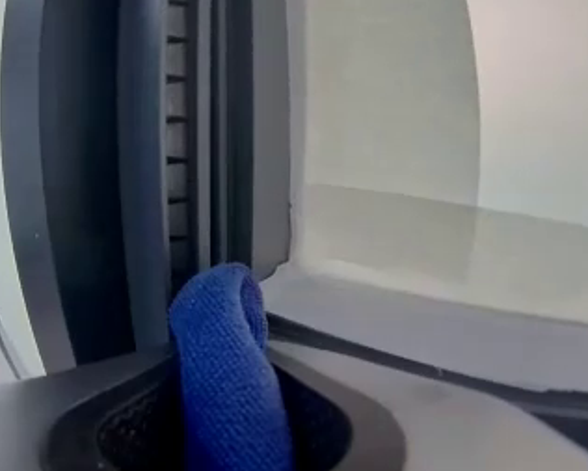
What's the z-distance of the point at (302, 30) from the camera (m)? Digits only. 0.126
What's the z-distance of the point at (136, 34) from the camera (m)? Digits only. 0.073
What's the z-distance of the point at (412, 201) from the camera (m)? Digits only. 0.133
What's the z-distance of the point at (449, 200) from the camera (m)? Digits only. 0.127
What's the z-distance of the point at (326, 200) from the camera (m)? Digits only. 0.148
What's the z-distance of the point at (56, 123) from the camera (m)? Digits only. 0.070
What's the distance from my viewpoint to the point at (441, 336) (m)? Digits only. 0.113
How much is the distance from the point at (136, 34) to the point at (412, 201) (m)? Digits only. 0.137
